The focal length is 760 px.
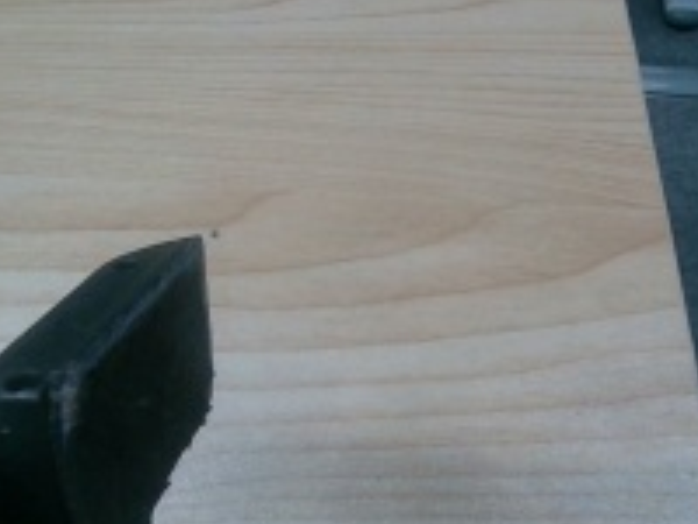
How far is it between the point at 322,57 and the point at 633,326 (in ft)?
0.406

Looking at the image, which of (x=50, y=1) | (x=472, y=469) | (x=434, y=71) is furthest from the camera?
(x=50, y=1)

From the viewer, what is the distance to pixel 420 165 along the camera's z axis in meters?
0.189

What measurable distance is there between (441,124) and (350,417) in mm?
91

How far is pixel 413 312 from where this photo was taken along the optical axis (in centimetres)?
15.7

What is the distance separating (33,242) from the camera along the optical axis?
17.9 centimetres

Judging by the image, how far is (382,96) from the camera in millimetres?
210

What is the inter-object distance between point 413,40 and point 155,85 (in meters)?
0.077

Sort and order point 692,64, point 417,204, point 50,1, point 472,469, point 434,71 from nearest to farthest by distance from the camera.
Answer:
point 472,469 < point 417,204 < point 434,71 < point 50,1 < point 692,64

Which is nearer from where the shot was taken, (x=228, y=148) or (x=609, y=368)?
(x=609, y=368)

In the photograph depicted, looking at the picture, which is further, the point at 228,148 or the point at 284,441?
the point at 228,148

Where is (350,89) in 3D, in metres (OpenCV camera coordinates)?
(0.001, -0.049, 0.213)

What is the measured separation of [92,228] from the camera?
181 mm

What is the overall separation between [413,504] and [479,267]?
56 mm

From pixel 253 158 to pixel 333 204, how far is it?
0.027 m

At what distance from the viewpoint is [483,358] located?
0.148 m

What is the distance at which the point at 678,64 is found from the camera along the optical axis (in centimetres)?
123.0

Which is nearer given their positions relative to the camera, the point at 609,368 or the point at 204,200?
the point at 609,368

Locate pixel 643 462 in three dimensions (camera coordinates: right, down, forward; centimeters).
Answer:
(5.2, 3.6, 13.0)

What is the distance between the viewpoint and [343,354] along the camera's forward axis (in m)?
0.151

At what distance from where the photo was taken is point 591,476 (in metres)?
0.130

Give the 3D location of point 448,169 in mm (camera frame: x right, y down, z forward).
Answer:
(25, -23, 188)
